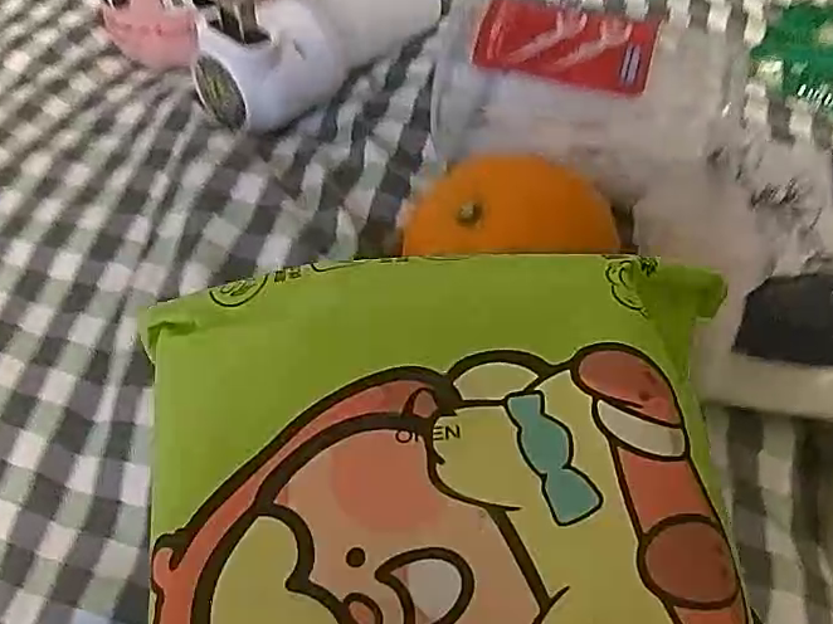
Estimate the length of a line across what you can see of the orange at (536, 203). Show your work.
Actual size ~ 4.7 cm
Opposite edges: (412, 205), (607, 203)
Size in the image = sqrt((607 - 412)**2 + (205 - 203)**2) = 195 px
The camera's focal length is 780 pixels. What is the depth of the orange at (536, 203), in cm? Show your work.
Distance from the camera = focal length * actual size / size in the image = 780 * 4.7 / 195 = 18.8 cm
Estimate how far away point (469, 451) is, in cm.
9.3
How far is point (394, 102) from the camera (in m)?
0.262
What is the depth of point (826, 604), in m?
0.165
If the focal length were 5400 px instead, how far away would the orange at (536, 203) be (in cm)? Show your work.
Distance from the camera = focal length * actual size / size in the image = 5400 * 4.7 / 195 = 130.2 cm
